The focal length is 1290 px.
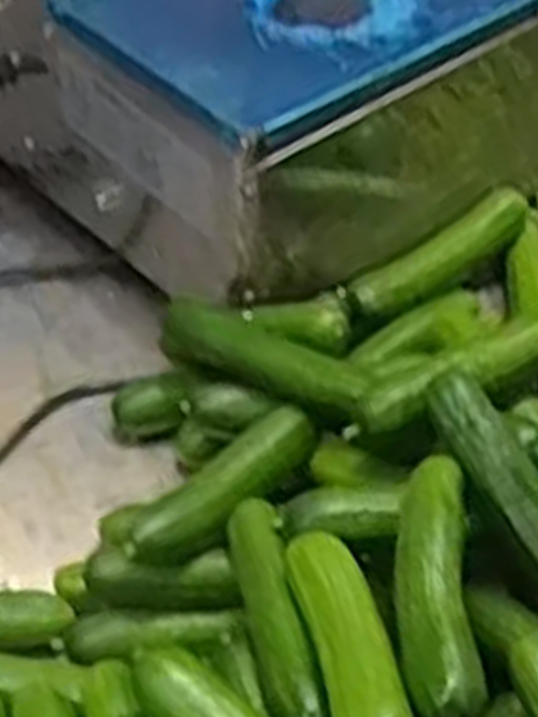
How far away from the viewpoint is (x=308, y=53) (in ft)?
2.26

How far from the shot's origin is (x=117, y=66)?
27.60 inches

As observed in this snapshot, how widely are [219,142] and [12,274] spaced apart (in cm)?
22.0

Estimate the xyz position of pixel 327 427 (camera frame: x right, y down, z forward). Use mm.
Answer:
(30, 35, 655)

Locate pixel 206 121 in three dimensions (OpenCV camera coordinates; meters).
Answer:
(-0.030, -0.114, 0.656)

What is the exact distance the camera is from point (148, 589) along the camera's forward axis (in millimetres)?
603

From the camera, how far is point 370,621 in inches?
20.36

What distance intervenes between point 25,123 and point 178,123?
0.19 m

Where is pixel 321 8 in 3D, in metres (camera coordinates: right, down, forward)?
(0.028, -0.184, 0.719)

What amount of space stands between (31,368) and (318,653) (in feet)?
1.03

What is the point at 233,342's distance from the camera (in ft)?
2.20

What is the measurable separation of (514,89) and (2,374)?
1.409 feet

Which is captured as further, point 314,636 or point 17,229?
point 17,229

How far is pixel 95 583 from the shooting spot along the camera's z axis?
607 millimetres

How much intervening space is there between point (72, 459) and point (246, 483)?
0.469 feet

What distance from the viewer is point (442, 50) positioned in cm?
71.0

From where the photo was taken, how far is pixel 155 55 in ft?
2.28

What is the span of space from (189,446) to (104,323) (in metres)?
0.13

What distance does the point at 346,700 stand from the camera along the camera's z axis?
0.49m
